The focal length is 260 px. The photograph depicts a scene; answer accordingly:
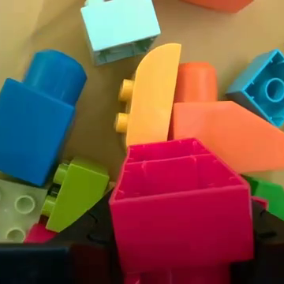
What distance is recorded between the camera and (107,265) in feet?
0.186

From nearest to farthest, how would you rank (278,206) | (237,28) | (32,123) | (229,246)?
(229,246), (32,123), (278,206), (237,28)

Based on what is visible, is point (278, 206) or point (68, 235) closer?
point (68, 235)

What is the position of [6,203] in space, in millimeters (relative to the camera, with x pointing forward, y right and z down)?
(121, -65, 30)

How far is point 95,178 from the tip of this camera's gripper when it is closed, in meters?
0.036

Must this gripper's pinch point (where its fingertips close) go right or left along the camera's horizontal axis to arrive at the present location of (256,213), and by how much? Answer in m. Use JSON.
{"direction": "right", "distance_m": 0.023}

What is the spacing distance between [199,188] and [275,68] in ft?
0.335

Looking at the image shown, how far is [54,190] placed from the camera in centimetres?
12.9

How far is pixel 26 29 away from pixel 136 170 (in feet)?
0.355

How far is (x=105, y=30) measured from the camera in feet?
0.370

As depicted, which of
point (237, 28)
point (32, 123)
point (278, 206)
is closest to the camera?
point (32, 123)

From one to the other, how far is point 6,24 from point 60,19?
0.028 meters

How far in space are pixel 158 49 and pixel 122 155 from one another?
0.209 feet

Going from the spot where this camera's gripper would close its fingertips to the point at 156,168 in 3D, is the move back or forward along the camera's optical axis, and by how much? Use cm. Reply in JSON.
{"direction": "back", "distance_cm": 2.8}

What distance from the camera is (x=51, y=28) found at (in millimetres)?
139

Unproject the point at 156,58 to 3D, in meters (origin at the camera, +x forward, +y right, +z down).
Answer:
(0.119, 0.007, -0.039)

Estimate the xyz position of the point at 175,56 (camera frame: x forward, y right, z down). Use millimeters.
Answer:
(119, 16, -40)

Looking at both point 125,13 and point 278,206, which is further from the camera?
point 278,206

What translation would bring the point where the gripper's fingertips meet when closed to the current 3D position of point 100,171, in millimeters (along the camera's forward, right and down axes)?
(22, -31, -5)

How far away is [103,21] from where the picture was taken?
0.369 feet

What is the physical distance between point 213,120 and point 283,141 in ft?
0.138

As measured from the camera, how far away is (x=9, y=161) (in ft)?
0.361

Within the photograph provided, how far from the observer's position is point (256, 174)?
0.169 meters

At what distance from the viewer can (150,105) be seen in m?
0.120

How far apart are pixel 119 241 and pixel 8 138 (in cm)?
7.6

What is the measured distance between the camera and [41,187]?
128 millimetres

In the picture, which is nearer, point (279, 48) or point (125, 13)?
point (125, 13)
